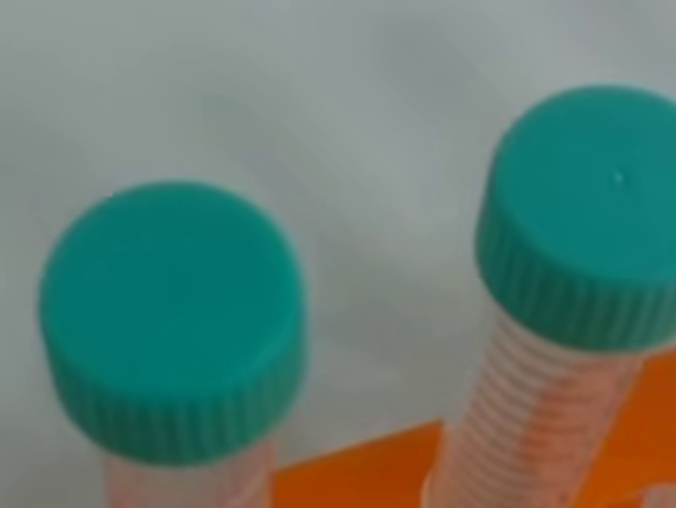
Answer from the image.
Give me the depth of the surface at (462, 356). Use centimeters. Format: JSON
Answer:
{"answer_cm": 28.3}
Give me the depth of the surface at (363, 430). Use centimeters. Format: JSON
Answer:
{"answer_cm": 27.2}
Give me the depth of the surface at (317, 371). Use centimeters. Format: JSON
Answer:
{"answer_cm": 27.9}
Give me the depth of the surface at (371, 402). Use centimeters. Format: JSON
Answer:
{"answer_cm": 27.6}
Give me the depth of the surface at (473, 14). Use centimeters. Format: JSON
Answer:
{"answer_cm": 34.0}
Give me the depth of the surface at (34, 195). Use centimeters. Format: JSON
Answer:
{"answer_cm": 30.0}
